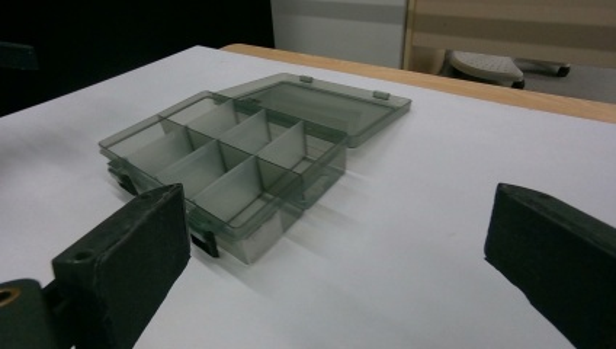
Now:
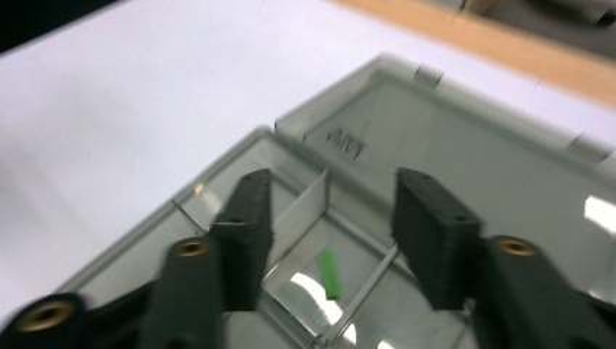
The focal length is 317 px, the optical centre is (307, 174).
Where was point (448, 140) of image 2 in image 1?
[312, 101]
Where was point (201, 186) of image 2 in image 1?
[172, 111]
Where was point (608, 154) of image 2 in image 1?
[387, 97]
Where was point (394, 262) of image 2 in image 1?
[271, 143]
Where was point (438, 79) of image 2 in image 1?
[311, 78]
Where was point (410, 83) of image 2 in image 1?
[297, 83]
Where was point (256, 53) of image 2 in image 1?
[214, 81]
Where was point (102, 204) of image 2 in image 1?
hidden
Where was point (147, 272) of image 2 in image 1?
[143, 153]
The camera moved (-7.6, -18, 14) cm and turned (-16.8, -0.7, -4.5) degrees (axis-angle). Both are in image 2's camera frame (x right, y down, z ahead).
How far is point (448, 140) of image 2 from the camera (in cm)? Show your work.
Same point in image 1: (312, 101)
Lens distortion: small
Corrected for the turn = (312, 101) rotated by (16.8, 0.7, 4.5) degrees = (327, -6)
Parallax in y = -6 - 140 = -146 px
Pixels from centre = -6 - 174 = -180 px
Depth = (focal length × move down - pixels from centre × move ahead) / parallax = (317 × (-18) - (-180) × 14) / (-146) = (-5706 - (-2520)) / (-146) = -3186 / (-146) = 21.8 cm
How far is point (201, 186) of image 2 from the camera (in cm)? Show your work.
Same point in image 1: (172, 111)
Lens distortion: small
Corrected for the turn = (172, 111) rotated by (16.8, 0.7, 4.5) degrees = (171, -6)
Parallax in y = -6 - 186 = -192 px
Pixels from centre = -6 - 174 = -180 px
Depth = (focal length × move down - pixels from centre × move ahead) / parallax = (317 × (-18) - (-180) × 14) / (-192) = (-5706 - (-2520)) / (-192) = -3186 / (-192) = 16.6 cm
